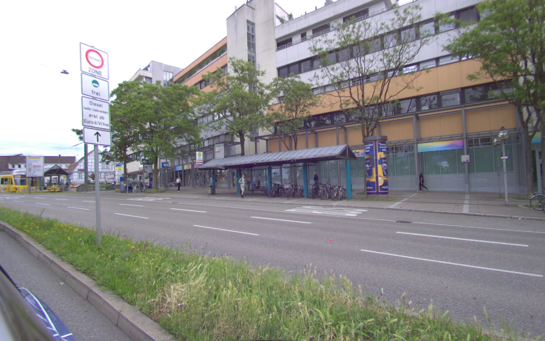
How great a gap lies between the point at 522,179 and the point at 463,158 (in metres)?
4.51

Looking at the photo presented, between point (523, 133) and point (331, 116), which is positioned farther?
point (331, 116)

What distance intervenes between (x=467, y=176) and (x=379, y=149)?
10021 mm

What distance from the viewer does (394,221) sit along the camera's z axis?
11591 millimetres

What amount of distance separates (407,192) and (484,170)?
5.86 m

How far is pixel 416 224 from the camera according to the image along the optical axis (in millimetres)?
10816

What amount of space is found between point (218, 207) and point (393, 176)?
16.9 m

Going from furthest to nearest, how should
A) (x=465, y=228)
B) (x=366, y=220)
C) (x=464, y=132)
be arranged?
(x=464, y=132) > (x=366, y=220) > (x=465, y=228)

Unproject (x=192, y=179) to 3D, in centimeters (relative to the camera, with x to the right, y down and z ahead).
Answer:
(-1141, 142, 4290)

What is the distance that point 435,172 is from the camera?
24647mm

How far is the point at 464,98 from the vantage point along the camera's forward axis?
23768 mm

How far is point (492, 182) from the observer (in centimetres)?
2232

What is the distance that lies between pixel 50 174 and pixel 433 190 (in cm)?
7203

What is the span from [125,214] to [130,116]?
61.4ft

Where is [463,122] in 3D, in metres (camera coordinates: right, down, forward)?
(14.73, -3.41, 21.38)

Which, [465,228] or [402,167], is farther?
[402,167]

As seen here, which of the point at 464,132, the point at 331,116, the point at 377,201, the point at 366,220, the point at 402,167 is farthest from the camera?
the point at 331,116

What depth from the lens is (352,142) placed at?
1136 inches

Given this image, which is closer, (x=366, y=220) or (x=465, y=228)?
(x=465, y=228)

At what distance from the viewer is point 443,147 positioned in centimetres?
2224

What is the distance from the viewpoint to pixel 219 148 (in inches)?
1411

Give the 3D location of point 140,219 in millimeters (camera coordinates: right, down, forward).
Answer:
(-5676, 2133, 12548)

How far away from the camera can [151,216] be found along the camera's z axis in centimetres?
1350
